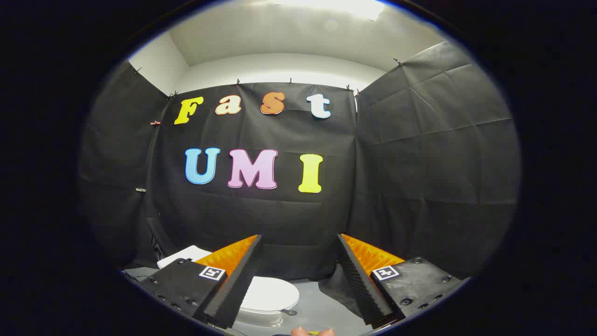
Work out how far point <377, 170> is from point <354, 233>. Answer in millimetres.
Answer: Around 518 millimetres.
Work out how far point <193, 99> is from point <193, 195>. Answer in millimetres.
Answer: Around 1070 millimetres.
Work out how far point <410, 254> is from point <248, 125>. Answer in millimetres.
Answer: Around 1402 millimetres.
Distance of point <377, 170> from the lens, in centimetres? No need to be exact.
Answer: Close to 84 centimetres.
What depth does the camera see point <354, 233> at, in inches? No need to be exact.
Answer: 36 inches, roughly.
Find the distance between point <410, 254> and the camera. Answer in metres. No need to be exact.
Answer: Depth: 0.45 metres.
